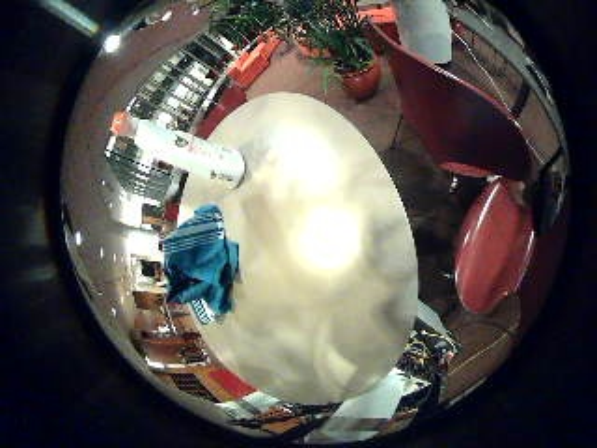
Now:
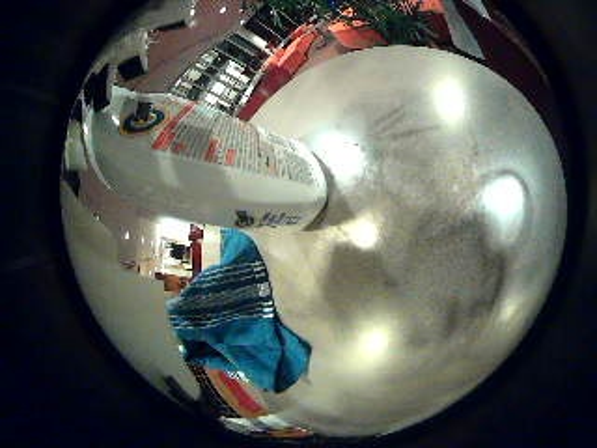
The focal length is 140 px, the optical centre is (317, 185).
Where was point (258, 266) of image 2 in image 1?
[217, 214]
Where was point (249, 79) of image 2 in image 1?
[212, 81]
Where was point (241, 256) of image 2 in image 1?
[208, 210]
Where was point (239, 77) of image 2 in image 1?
[203, 80]
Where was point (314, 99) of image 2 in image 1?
[246, 125]
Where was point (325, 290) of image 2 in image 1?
[241, 209]
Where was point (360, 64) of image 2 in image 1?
[268, 104]
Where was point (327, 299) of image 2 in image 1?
[242, 213]
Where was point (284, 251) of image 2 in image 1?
[229, 201]
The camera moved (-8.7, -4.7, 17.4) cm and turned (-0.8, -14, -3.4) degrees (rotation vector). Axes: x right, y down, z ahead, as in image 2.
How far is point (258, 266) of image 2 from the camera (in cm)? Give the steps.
Match in image 1: (217, 214)
Lens distortion: too large to triangulate
Depth by eye ≈ 14.5 cm
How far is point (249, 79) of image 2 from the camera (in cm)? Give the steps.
Match in image 1: (212, 81)
Lens distortion: too large to triangulate
Depth by eye ≈ 374.6 cm
